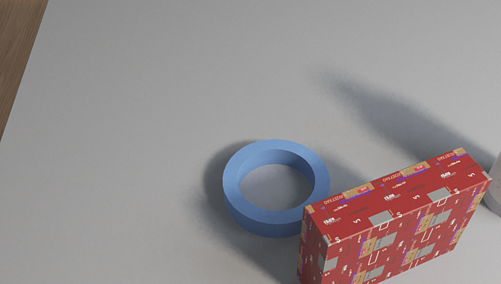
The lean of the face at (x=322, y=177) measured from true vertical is 90°.
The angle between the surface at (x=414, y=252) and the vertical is 0°.
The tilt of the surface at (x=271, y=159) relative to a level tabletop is 90°.
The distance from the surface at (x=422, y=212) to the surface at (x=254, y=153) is 18.9 centimeters.
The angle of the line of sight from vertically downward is 42°.
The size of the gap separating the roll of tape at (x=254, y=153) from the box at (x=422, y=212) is 3.6 centimeters.
